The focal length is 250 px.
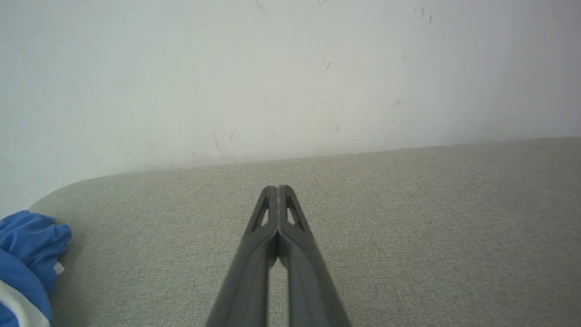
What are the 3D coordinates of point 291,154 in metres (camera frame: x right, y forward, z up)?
(0.002, 0.564, 0.021)

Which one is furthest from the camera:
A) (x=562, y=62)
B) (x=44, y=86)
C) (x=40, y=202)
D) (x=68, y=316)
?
(x=562, y=62)

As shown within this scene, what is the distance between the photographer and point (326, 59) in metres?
0.461

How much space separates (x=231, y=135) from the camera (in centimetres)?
52.9

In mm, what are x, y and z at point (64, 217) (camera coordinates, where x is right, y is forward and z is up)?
(-312, 326, -75)

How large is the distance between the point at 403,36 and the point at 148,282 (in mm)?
531

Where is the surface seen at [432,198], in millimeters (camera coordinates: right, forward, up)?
(181, 313, -45)

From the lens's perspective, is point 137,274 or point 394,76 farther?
point 394,76

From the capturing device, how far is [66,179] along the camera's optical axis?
0.550 meters

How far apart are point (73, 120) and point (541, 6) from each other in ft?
2.995

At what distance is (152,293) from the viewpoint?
8.69 inches

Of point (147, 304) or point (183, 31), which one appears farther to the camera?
point (183, 31)

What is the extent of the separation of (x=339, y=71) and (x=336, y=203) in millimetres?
278

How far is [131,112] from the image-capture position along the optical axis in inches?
18.91

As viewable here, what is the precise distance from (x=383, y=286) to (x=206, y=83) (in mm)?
431

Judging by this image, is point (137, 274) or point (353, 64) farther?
point (353, 64)

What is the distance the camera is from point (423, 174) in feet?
1.179

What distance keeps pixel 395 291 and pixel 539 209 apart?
228 millimetres

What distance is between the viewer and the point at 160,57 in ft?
1.420

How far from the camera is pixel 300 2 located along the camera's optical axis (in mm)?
407

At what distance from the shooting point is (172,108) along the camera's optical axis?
0.485 meters

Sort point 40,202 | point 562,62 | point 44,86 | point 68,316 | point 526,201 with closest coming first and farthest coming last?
point 68,316 < point 526,201 < point 40,202 < point 44,86 < point 562,62

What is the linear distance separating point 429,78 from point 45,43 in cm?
69.6
